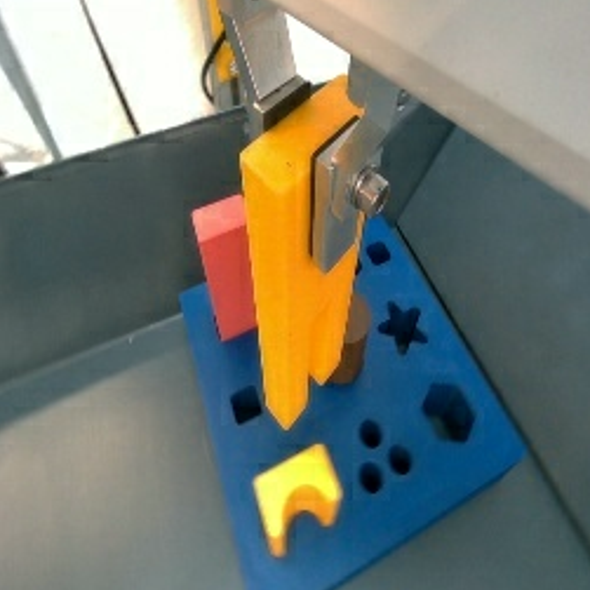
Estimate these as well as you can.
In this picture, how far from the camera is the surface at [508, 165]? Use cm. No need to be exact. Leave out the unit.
38
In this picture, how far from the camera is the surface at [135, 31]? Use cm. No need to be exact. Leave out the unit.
35
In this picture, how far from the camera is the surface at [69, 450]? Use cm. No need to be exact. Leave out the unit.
34
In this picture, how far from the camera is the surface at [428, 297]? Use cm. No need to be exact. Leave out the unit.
36
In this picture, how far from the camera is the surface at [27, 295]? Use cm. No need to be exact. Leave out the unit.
34
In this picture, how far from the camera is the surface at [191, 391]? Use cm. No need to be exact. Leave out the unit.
37
